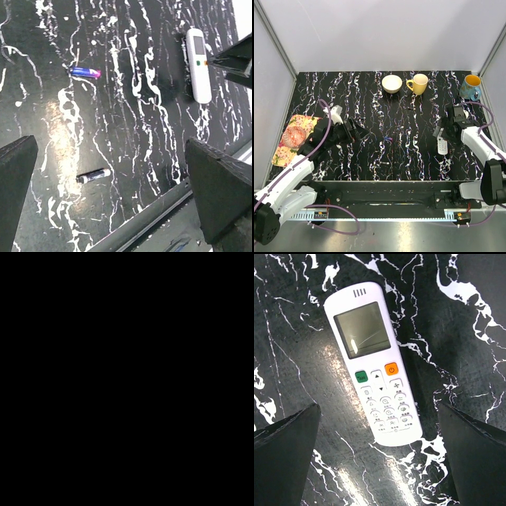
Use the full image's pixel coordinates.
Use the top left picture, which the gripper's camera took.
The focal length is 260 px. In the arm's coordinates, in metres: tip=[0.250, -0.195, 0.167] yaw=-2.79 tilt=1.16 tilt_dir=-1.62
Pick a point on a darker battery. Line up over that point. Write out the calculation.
Darker battery: pixel (94, 176)
Where the gripper would land: (6, 142)
Error right in the picture: about 0.109 m
Error up in the picture: about -0.039 m
Picture right, in the arm's axes = (cos(yaw), sin(yaw)) = (cos(-2.79), sin(-2.79)) = (-0.939, -0.344)
Picture up, in the arm's axes = (-sin(yaw), cos(yaw)) = (0.344, -0.939)
Move = error right * picture right + error up * picture up = 0.109 * (-0.939, -0.344) + (-0.039) * (0.344, -0.939) = (-0.116, -0.001) m
Goal = tip + move = (0.250, -0.195) + (-0.116, -0.001) = (0.134, -0.196) m
Length of the move = sqrt((-0.116)^2 + (-0.001)^2) = 0.116 m
Lined up already (within 0.02 m)? 0.116 >= 0.02, so no
